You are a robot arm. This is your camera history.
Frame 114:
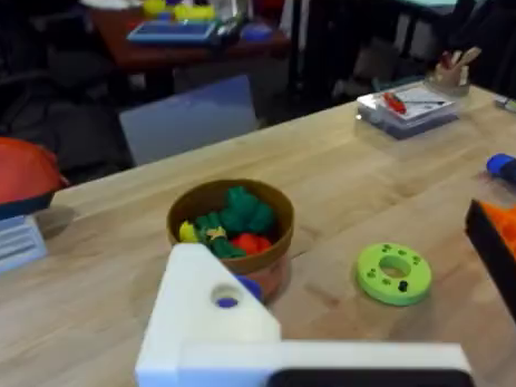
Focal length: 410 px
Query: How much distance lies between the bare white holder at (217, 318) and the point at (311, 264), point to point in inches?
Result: 16.7 in
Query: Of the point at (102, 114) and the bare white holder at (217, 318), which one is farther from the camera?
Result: the point at (102, 114)
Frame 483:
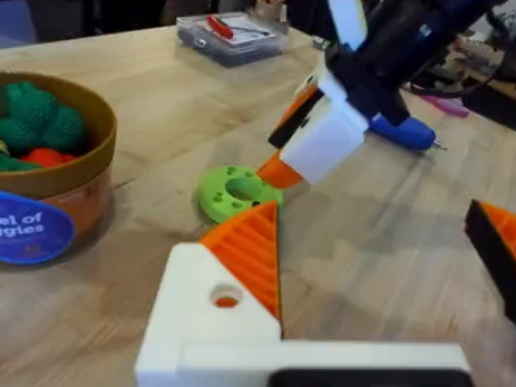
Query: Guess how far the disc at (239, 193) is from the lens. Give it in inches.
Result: 17.5 in
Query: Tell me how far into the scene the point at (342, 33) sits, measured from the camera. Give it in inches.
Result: 10.9 in
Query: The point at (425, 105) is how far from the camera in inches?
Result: 32.9 in
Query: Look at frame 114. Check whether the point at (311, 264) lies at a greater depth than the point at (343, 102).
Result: no
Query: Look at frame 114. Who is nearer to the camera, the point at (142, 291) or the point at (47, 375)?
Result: the point at (47, 375)
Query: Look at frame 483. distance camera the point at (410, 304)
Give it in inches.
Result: 14.9 in
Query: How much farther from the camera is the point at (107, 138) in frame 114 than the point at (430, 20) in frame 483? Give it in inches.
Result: 51.7 in
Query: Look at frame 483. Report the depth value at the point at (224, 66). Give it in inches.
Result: 28.6 in
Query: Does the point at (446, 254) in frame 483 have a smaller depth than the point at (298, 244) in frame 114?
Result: yes
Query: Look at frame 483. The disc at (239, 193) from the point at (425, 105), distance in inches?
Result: 22.4 in
